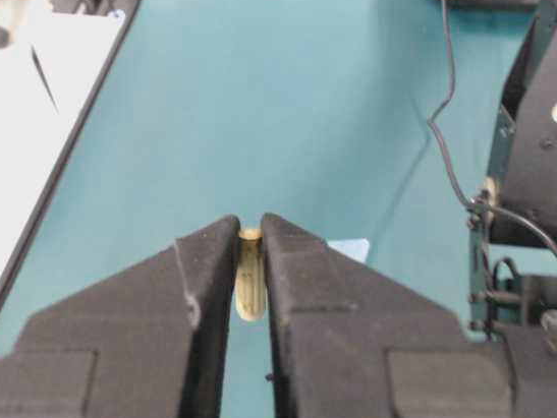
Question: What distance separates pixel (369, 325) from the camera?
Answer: 0.087 m.

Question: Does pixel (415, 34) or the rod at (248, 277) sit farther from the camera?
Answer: Pixel (415, 34).

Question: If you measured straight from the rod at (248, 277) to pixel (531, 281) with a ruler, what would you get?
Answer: 0.149 m.

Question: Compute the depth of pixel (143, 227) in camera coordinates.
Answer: 0.449 m.

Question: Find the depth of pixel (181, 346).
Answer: 0.084 m.

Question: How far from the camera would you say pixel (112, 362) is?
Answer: 0.078 m.

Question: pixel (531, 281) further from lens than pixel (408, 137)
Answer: No.

